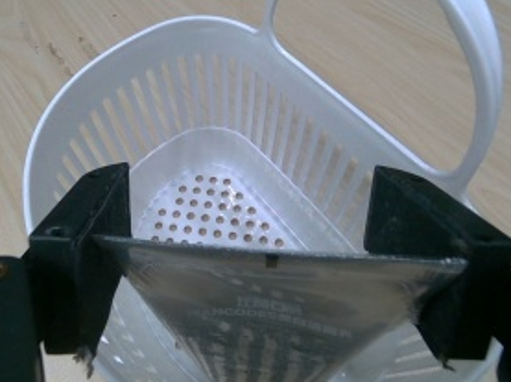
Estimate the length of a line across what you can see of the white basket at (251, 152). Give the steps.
Actual size ≈ 13.9 cm
Edge pixels: (58, 95), (500, 95)
Size in pixels = 500 − 58 = 442 px
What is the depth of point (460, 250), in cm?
6.7
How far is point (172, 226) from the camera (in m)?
0.228
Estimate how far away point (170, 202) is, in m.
0.234
